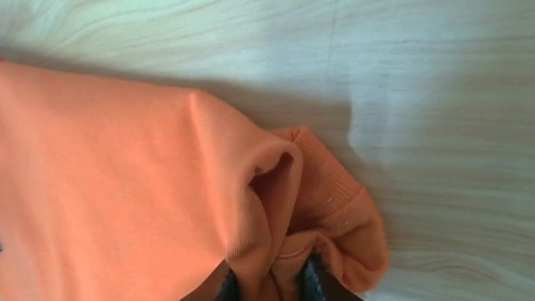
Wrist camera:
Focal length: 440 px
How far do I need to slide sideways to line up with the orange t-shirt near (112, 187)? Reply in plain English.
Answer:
Probably 6.2cm left.
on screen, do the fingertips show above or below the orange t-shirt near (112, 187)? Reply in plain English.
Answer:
In the photo, the fingertips are below the orange t-shirt near (112, 187).
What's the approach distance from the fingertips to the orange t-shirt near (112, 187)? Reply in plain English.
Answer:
3.3cm forward.
